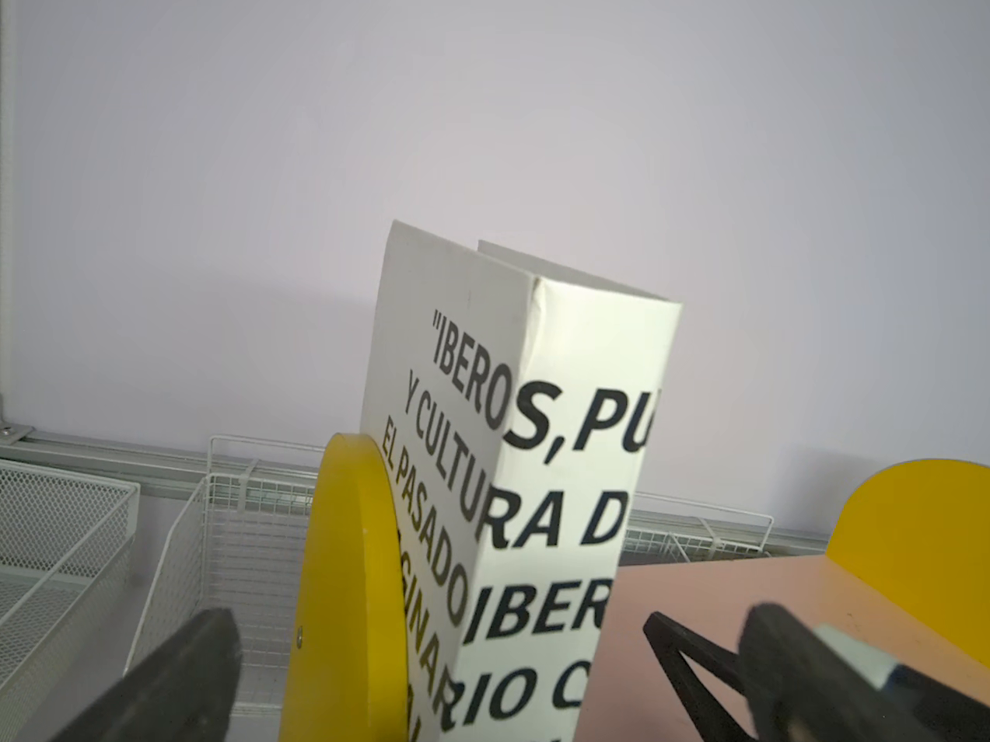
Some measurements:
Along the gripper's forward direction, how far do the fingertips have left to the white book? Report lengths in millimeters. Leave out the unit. 42
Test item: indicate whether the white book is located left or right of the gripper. right
